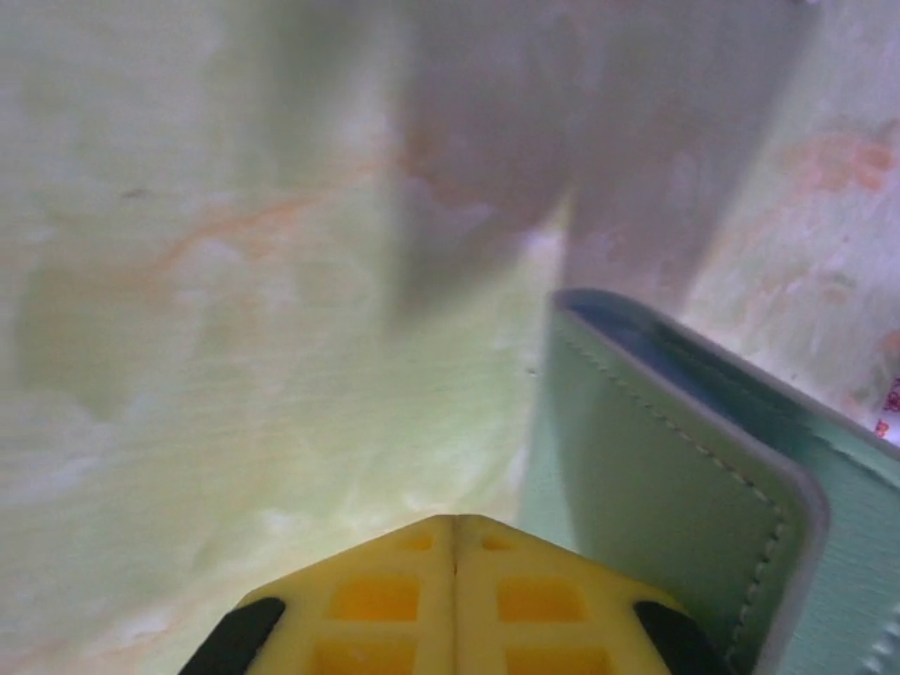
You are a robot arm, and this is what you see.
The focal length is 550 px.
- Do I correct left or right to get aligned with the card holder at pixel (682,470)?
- Right.
